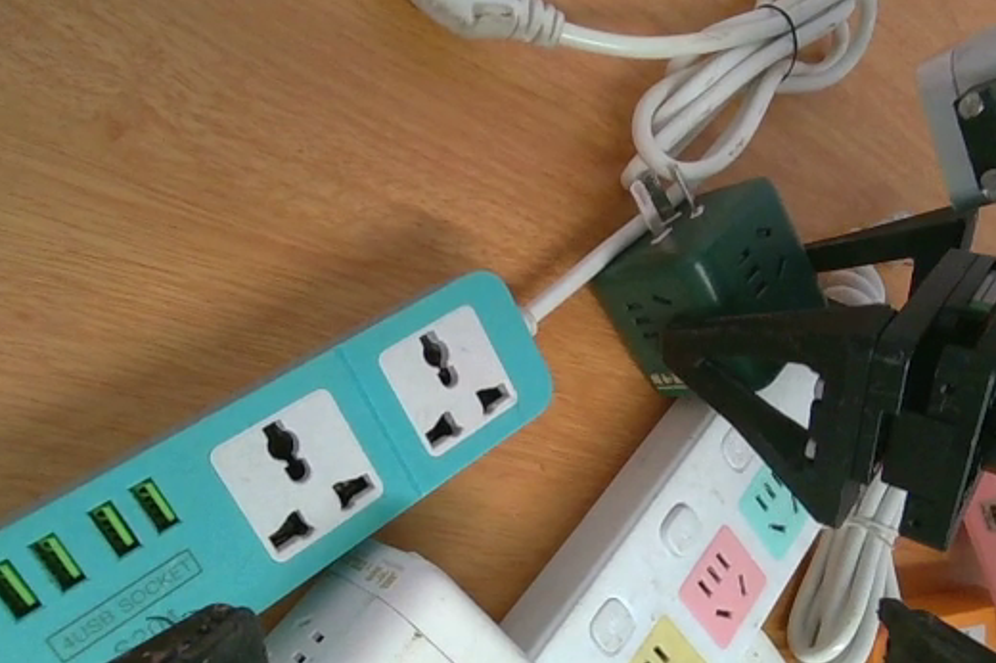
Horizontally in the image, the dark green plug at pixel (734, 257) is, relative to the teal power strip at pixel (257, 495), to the right.
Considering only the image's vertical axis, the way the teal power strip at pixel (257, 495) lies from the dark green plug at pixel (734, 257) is down.
